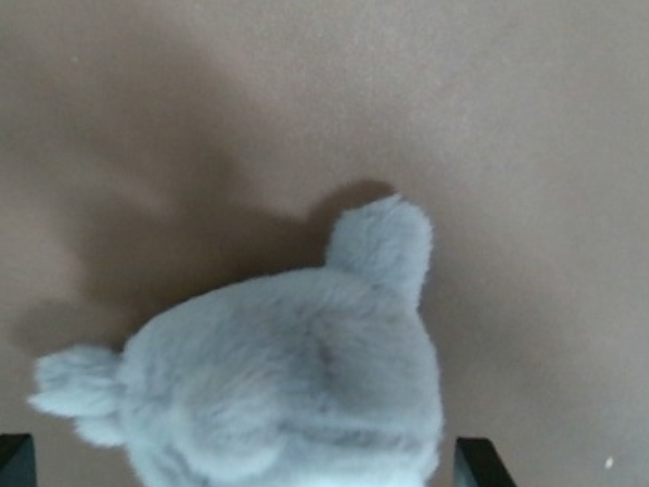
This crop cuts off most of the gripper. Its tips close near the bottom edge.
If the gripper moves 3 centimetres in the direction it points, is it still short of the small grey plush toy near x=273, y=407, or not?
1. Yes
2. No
2.

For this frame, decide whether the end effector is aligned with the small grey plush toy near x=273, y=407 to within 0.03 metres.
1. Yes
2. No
1.

